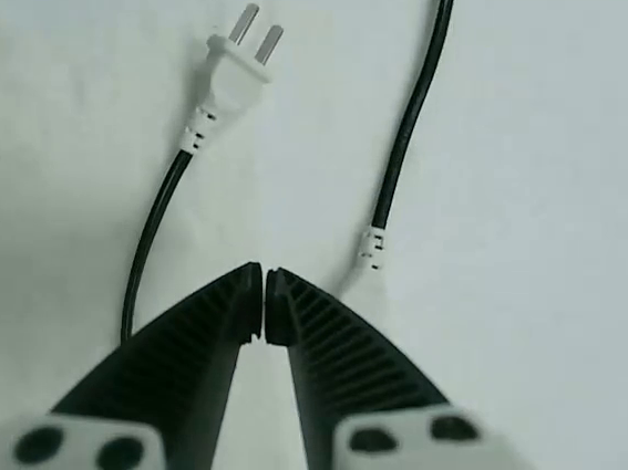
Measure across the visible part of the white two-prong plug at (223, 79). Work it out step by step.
Real size ≈ 2.1 cm
Opposite edges: (201, 73), (261, 89)
Apparent size = √((261 − 201)² + (89 − 73)²) = 62 px
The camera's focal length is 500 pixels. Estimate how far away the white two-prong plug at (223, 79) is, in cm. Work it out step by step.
Distance = focal length × real size ÷ apparent size = 500 × 2.1 ÷ 62 = 16.9 cm
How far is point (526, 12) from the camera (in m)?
0.204
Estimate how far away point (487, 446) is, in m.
0.071
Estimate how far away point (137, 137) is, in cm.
18.1
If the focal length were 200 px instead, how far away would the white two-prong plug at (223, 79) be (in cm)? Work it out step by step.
Distance = focal length × real size ÷ apparent size = 200 × 2.1 ÷ 62 = 6.8 cm
